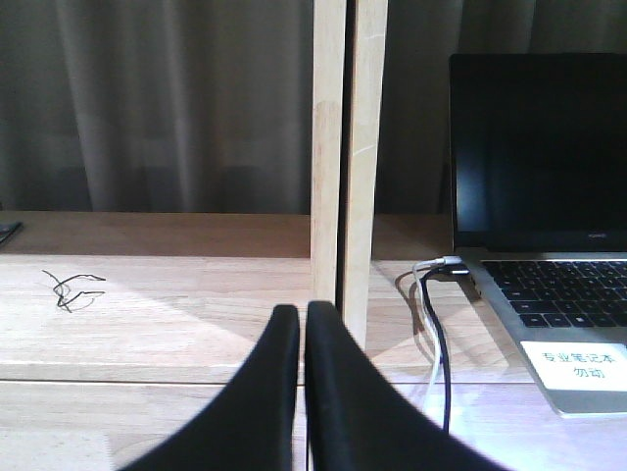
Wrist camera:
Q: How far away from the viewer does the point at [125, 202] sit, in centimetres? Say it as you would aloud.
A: seventy-three centimetres
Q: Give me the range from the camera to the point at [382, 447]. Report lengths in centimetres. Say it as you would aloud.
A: six centimetres
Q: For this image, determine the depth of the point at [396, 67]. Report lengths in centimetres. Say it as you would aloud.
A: sixty-six centimetres
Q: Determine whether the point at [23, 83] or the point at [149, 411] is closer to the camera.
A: the point at [149, 411]
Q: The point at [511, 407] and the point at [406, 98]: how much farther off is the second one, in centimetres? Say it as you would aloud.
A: twenty-seven centimetres
